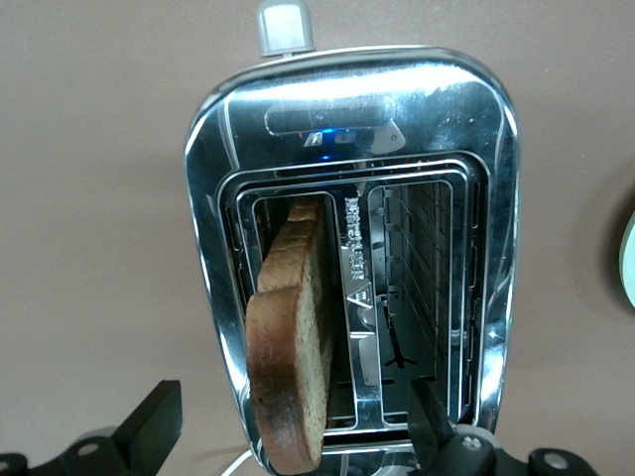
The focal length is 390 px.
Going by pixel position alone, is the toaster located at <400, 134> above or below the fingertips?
In the photo, the toaster located at <400, 134> is above the fingertips.
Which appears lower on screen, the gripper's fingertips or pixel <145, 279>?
The gripper's fingertips are lower in the 2D image.
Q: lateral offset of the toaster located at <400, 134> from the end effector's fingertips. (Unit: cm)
Should be 4.3 cm to the right.
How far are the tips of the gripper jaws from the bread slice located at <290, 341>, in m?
About 0.029 m from the bread slice located at <290, 341>.
